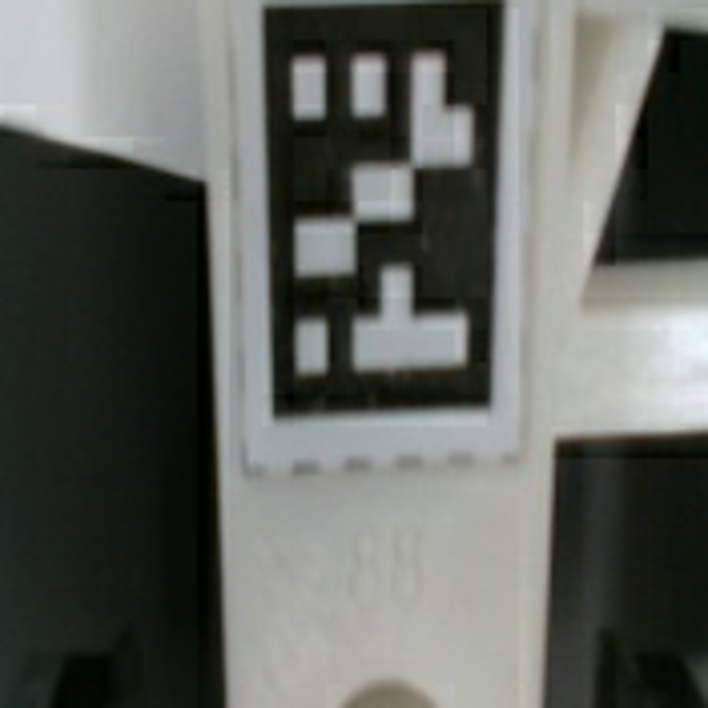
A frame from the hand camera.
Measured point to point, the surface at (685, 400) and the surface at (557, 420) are 1.5 centimeters apart.
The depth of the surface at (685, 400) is 7.2 centimeters.
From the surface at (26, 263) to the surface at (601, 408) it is 7.2 centimeters.
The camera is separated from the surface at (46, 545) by 8.9 centimeters.
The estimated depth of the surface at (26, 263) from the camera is 8.2 centimeters.
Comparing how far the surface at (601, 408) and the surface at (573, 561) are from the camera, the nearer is the surface at (601, 408).
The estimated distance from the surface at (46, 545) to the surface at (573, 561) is 7.6 centimeters.
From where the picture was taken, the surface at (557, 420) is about 7.0 centimeters away.
